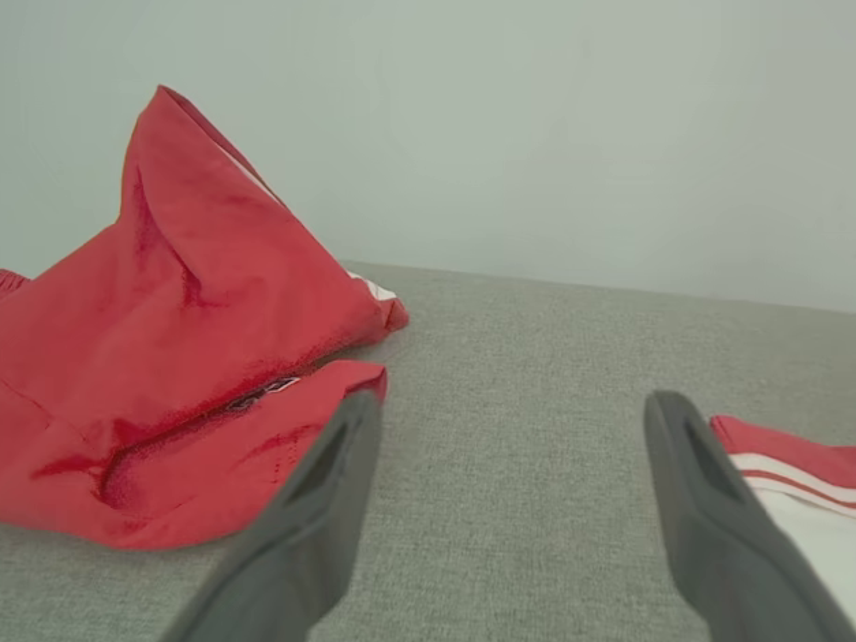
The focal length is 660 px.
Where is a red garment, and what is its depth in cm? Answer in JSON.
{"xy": [105, 411], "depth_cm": 22.7}
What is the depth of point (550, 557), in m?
0.23
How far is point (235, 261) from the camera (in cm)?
29.4
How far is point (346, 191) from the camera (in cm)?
59.2
